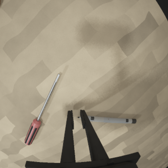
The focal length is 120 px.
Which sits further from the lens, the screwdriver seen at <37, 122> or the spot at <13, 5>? screwdriver seen at <37, 122>
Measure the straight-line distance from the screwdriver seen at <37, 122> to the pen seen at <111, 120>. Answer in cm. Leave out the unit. 10.4
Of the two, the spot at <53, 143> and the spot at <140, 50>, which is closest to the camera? spot at <140, 50>
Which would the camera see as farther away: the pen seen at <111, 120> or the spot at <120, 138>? spot at <120, 138>
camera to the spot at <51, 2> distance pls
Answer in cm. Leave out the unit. 10.6
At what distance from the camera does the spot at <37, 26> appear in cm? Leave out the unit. 11.3
